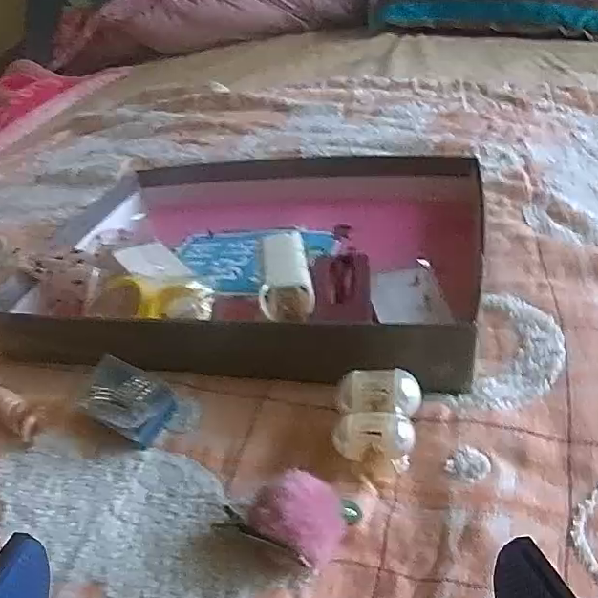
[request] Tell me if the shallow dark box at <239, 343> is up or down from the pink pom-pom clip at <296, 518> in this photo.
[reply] up
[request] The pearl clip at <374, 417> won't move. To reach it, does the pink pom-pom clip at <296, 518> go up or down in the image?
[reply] up
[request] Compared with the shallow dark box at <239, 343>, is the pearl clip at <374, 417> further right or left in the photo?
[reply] right
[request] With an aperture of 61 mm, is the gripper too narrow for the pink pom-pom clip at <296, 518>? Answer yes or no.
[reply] no
